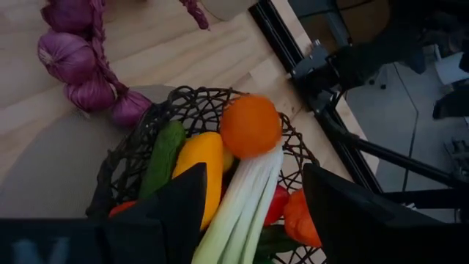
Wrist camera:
If the wrist camera were rolled a half turn about its viewing axis before the shot, which side of the orange pepper at 300,228 would the cucumber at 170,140 appear on, right or left?
1: left 2: right
Answer: 2
If you flipped this picture across its vertical axis, on which side of the cucumber would the red pepper at 279,202 be: right or left?
1: right 2: left
Answer: 2
Should someone who says the red pepper at 279,202 appears right of the gripper in the wrist camera view be corrected?
1: yes 2: no
Answer: 2
To place a caption next to the orange pepper at 300,228 inside the gap between the orange pepper at 300,228 and the gripper, should it sit to the left or right of the orange pepper at 300,228?
1: right 2: left
Answer: 2
